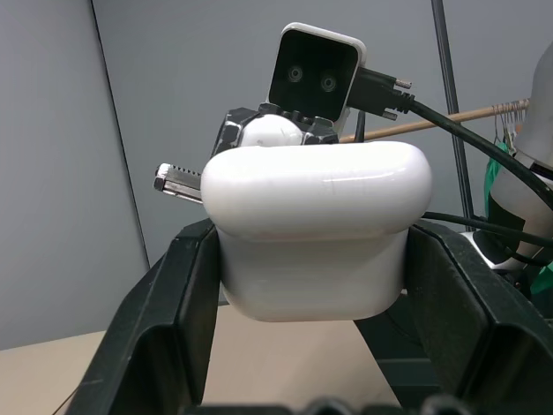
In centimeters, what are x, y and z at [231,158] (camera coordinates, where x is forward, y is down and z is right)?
(7.7, -1.1, -1.0)

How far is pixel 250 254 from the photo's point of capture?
8.7 centimetres

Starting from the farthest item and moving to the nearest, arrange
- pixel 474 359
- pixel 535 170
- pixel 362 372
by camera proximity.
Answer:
pixel 362 372, pixel 535 170, pixel 474 359

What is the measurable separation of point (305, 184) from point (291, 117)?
114 mm

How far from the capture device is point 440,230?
8.0 centimetres

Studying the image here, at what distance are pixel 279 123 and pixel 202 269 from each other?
0.09 meters

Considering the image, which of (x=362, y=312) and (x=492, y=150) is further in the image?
(x=492, y=150)

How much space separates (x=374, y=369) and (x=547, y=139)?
0.27 meters

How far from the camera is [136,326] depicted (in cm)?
6.0

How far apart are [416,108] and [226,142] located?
117 millimetres

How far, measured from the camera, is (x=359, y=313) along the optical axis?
0.293ft

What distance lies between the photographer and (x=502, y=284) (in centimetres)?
6.4

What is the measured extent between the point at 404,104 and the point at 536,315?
0.15m

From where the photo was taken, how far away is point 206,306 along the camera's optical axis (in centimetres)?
7.8

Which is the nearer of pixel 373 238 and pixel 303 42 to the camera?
pixel 373 238

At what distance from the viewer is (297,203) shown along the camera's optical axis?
0.242 ft

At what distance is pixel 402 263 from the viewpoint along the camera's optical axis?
8.9 centimetres

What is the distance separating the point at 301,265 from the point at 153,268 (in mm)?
35

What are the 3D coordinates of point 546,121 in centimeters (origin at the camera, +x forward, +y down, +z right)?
(24.1, -6.1, 19.0)

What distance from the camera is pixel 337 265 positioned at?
86 millimetres

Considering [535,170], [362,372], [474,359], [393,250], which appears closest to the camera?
[474,359]

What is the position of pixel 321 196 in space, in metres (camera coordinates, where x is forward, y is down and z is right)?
(0.073, -0.002, 0.009)

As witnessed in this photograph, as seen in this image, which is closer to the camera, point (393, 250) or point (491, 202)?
point (393, 250)
